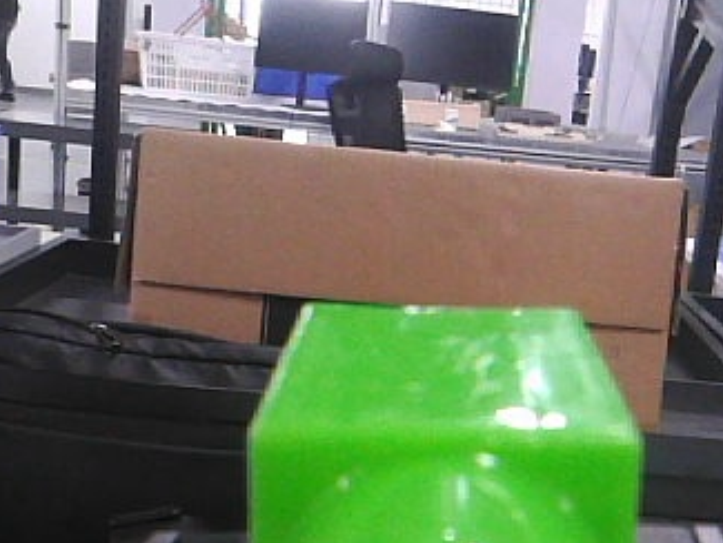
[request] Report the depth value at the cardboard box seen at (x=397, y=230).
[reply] 95.4 centimetres.
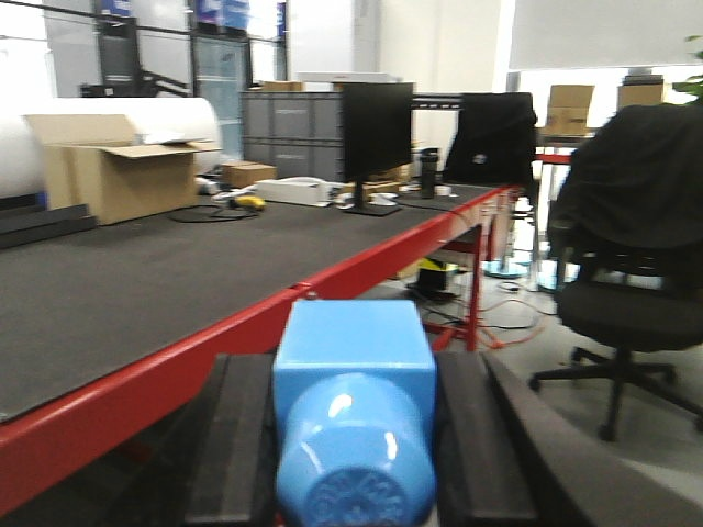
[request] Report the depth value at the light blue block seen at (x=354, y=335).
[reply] 10.9 centimetres.
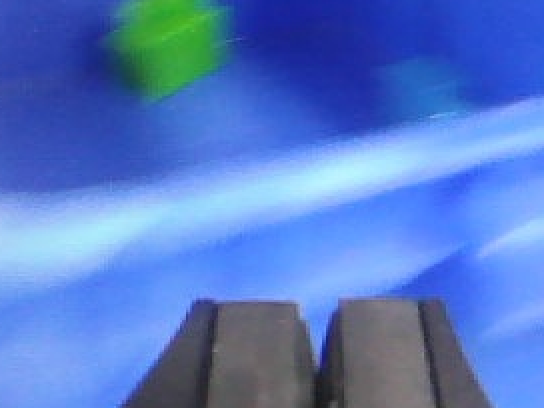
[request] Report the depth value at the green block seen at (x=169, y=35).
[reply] 56.3 centimetres.
